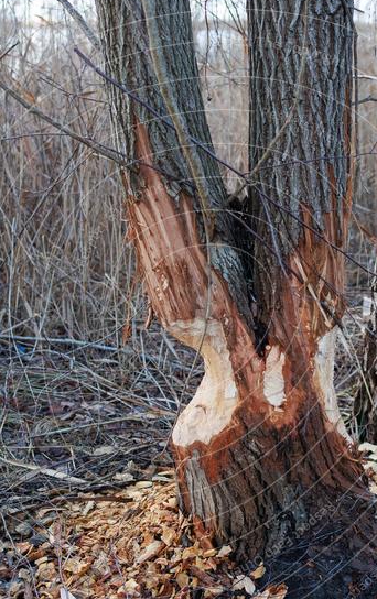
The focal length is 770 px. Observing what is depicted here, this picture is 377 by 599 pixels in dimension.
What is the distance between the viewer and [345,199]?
5.14 feet

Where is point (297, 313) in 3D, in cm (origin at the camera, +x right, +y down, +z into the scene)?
(22, 3, 156)

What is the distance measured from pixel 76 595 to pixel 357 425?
96cm

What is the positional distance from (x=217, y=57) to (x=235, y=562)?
5.89 feet

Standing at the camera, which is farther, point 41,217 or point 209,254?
point 41,217

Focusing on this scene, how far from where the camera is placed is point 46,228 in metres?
2.89

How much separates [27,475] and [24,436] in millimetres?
205

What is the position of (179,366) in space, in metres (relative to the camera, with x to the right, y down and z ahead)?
(-0.03, 0.23, 2.68)

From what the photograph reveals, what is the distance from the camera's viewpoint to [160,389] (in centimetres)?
243

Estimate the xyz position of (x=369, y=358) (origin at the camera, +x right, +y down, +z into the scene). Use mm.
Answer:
(507, 165, 2144)

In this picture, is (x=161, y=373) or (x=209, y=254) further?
(x=161, y=373)

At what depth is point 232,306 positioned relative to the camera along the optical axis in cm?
154

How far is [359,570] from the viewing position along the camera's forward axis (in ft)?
5.00

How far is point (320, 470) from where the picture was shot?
5.24 feet

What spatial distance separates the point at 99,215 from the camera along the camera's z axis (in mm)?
2867

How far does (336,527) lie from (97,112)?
1604 mm

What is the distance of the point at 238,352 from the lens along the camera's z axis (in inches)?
61.7

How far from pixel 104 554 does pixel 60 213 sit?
1516 mm

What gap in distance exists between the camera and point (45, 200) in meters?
2.76

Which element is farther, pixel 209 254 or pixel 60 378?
pixel 60 378

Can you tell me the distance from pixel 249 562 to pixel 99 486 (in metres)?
0.53
